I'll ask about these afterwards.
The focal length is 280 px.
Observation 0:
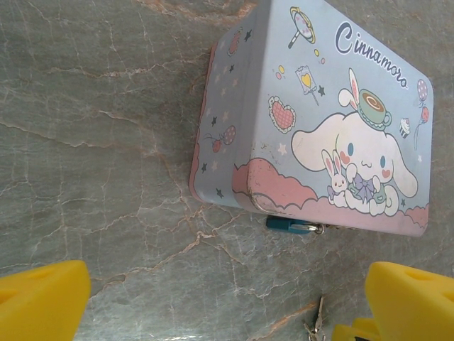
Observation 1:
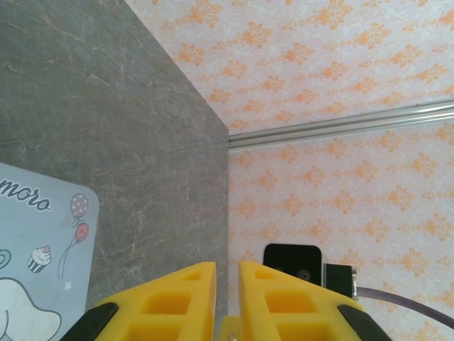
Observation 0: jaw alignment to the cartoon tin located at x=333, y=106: right 62 mm, up 35 mm
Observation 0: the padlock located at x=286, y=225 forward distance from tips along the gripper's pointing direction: 102 mm
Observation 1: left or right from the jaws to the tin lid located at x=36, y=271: left
